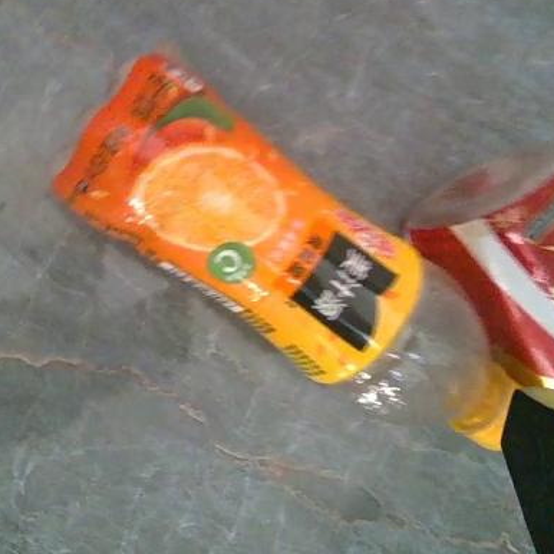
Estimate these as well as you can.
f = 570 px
depth at the orange-labelled bottle at 233,238: 18.2 cm
claw tip to the red-labelled bottle at 548,282 distance: 16.5 cm
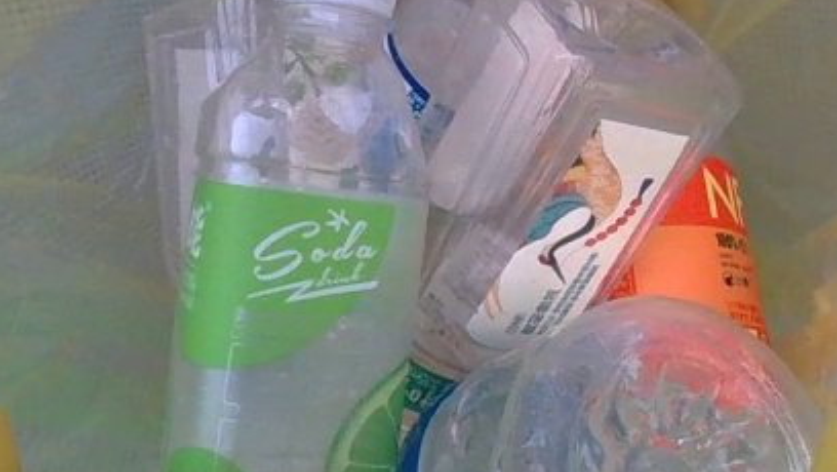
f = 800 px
depth at the green-labelled soda bottle at 288,335: 17.8 cm
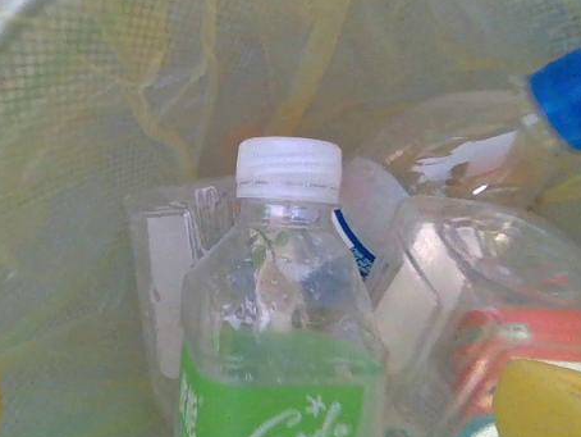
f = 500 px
depth at the crinkled yellowish bag at 254,31: 16.5 cm
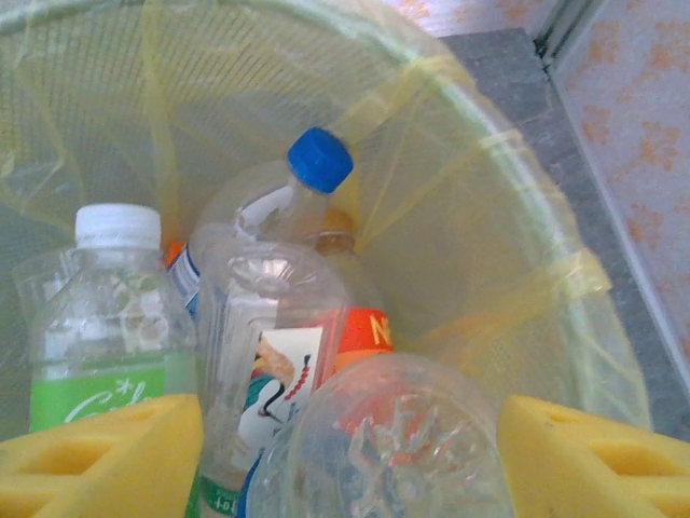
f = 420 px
depth at the green-label bottle at 101,325: 15.6 cm
